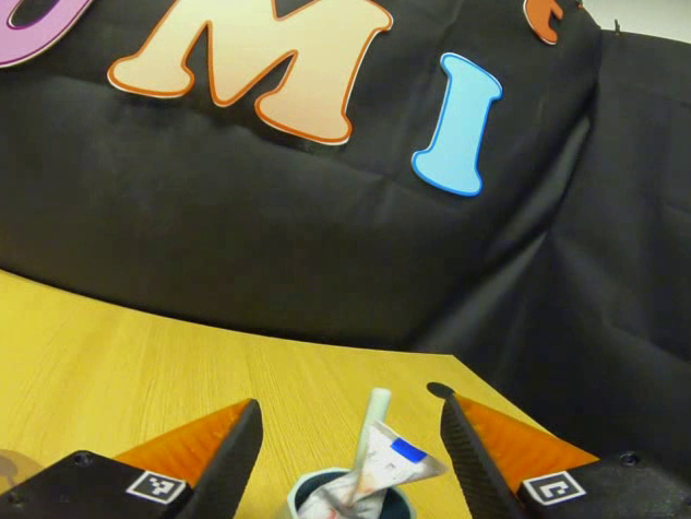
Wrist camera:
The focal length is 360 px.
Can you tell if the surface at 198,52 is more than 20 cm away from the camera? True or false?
true
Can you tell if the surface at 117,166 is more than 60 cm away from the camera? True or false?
false
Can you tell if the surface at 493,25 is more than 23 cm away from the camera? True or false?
true
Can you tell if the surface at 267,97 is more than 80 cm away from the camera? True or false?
false
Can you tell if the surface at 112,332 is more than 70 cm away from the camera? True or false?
false
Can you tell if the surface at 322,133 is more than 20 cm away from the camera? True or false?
true
